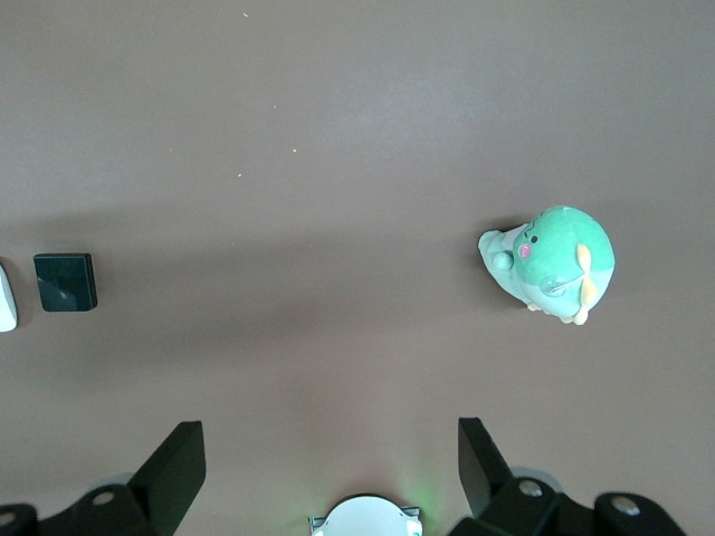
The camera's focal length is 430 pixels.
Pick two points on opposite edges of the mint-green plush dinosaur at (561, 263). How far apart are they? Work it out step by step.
True span ≈ 13.4 cm
Opposite edges: (510, 230), (604, 291)
Span in the image = √((604 - 510)² + (291 - 230)²) = 112 px
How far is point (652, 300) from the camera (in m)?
0.65
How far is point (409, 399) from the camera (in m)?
0.68
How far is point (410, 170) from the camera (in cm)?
60.2
